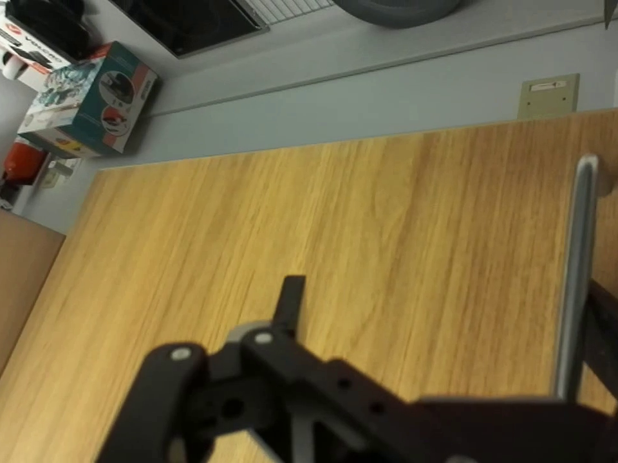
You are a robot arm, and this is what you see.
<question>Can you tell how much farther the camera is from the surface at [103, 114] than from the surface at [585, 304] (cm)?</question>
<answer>103.1 cm</answer>
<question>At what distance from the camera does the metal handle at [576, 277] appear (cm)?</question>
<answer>14.4 cm</answer>
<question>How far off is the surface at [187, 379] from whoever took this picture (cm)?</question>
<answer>10.1 cm</answer>
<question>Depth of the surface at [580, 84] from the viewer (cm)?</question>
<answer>58.1 cm</answer>
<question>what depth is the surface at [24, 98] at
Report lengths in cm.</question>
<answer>160.1 cm</answer>
